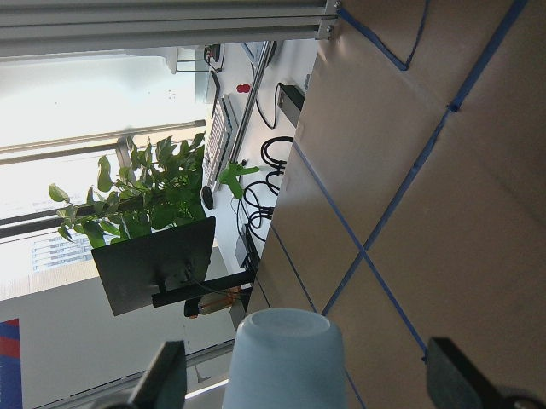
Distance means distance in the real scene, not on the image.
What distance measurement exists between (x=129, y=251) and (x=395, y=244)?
0.736 metres

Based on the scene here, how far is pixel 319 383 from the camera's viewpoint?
0.639 ft

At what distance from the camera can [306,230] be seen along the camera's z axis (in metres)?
0.720

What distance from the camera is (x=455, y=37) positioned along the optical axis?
360 millimetres

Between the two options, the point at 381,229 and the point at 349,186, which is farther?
the point at 349,186

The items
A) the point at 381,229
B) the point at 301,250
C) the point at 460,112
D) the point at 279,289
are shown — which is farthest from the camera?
the point at 279,289

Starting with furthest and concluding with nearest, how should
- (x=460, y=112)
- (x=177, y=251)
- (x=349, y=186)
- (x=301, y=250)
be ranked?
(x=177, y=251) → (x=301, y=250) → (x=349, y=186) → (x=460, y=112)

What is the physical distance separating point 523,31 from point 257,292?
34.91 inches

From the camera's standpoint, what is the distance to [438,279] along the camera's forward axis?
0.442 meters

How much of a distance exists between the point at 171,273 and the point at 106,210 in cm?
197.7

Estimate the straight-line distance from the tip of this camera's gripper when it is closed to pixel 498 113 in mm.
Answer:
285

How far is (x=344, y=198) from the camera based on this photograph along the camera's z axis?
584mm

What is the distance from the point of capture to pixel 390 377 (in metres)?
0.571

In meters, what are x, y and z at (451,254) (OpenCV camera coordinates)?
(0.186, 0.052, 0.417)

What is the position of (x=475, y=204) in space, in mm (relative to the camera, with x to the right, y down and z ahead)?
(190, 0, 376)

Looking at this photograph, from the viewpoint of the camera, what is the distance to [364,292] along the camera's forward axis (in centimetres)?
58.6

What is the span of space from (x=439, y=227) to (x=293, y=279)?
446 millimetres

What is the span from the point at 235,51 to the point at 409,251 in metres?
0.785

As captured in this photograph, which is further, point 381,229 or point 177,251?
point 177,251

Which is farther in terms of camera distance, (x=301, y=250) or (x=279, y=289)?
(x=279, y=289)

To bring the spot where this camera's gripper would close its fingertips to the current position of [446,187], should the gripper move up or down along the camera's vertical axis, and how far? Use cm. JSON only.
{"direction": "up", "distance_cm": 7.5}

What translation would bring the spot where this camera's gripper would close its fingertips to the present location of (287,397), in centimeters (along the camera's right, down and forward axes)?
(-0.6, 3.5, 2.9)

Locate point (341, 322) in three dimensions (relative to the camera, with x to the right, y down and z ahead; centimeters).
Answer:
(11.3, 20.1, 67.4)

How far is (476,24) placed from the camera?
13.31 inches

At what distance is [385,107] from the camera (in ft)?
1.518

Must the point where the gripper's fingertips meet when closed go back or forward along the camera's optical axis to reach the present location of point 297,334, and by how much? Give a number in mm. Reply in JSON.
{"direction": "forward", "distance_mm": 47}

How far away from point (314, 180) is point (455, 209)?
11.14 inches
